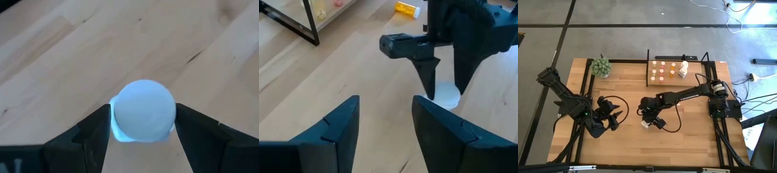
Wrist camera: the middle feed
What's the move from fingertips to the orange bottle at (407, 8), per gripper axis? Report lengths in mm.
Right: 91 mm; up: 46 mm; forward: 420 mm
